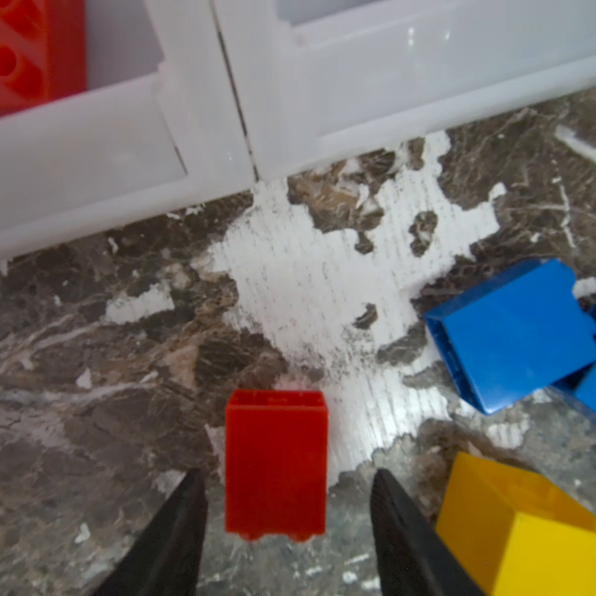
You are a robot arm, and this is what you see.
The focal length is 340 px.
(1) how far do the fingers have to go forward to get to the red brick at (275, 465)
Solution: About 0.4 in.
